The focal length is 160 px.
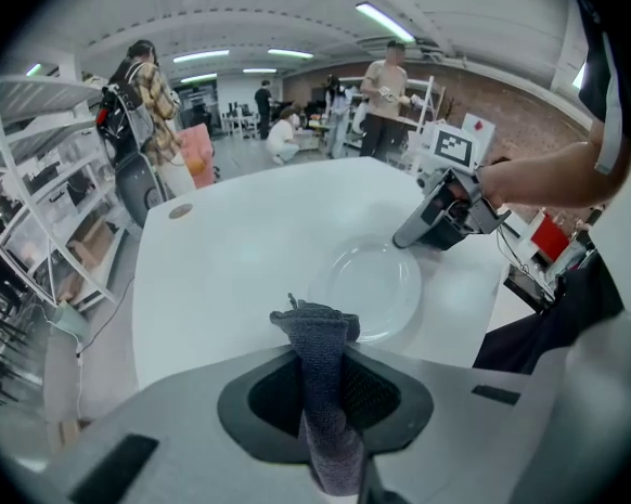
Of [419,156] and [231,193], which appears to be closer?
[231,193]

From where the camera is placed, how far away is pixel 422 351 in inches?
5.98

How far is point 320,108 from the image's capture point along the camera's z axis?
402.2 centimetres

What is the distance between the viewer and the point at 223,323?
0.163 meters

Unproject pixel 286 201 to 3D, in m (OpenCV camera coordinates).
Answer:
(-0.062, -0.111, 0.346)

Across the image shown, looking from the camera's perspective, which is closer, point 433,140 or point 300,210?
point 300,210

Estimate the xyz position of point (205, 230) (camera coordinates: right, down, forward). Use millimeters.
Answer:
(-199, -41, 264)

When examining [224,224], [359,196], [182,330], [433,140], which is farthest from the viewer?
[433,140]

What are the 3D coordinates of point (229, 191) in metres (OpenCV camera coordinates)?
(-0.207, -0.149, 0.360)

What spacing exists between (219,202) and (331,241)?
261mm

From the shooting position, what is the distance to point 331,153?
11.193ft

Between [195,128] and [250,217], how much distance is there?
2.397 m

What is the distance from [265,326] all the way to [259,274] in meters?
0.073

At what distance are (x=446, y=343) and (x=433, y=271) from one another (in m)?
0.122

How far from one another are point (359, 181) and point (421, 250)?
0.286 m

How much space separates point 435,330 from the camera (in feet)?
0.560

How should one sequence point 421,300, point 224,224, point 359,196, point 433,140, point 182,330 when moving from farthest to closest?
point 433,140 > point 359,196 > point 224,224 > point 421,300 > point 182,330

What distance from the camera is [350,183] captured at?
0.442 m

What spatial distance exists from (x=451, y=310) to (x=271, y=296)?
25.7 cm

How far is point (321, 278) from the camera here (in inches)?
8.49

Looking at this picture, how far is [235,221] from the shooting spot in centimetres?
28.6

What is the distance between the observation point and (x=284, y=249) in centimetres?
25.0

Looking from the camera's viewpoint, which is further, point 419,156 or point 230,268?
point 419,156
